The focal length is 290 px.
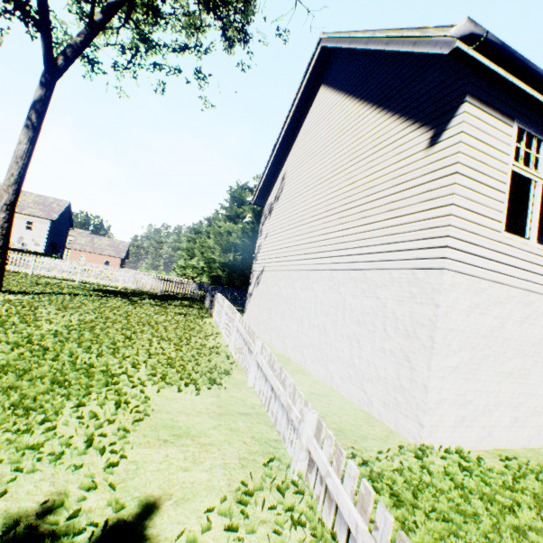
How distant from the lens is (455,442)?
4.37 meters

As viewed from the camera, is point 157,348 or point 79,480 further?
point 157,348

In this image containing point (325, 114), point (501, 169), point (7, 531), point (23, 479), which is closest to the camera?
point (7, 531)

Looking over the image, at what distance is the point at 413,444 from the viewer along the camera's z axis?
14.0 ft

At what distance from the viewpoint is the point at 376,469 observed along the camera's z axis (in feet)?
11.3

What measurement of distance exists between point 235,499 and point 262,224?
12.0m

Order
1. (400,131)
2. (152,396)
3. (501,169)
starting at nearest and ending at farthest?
1. (152,396)
2. (501,169)
3. (400,131)

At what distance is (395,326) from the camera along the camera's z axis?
4977mm

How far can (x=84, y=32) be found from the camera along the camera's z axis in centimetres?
1117

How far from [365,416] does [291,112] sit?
10516 millimetres

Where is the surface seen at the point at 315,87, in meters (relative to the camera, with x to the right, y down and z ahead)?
(1.60, -6.75, 10.49)

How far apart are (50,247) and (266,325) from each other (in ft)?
177

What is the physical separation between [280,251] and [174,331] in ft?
15.2

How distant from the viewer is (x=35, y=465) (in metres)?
2.73

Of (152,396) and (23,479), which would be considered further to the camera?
(152,396)

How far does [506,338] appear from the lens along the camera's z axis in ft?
15.7

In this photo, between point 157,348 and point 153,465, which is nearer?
point 153,465

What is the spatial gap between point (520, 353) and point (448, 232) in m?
2.62

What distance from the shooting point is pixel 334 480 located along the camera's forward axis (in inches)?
91.9

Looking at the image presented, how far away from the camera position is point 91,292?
603 inches

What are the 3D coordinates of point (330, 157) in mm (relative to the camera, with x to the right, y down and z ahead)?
(1737, -3350, 8429)

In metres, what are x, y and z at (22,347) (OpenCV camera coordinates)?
(-4.50, 1.38, 5.27)

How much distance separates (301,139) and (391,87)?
4.95m
